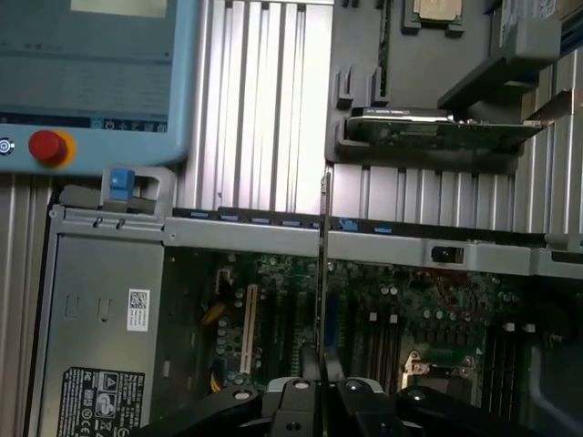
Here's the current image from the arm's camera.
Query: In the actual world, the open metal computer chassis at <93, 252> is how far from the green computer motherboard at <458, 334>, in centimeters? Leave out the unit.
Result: 33.7
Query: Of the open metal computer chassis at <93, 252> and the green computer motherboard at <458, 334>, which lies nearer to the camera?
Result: open metal computer chassis
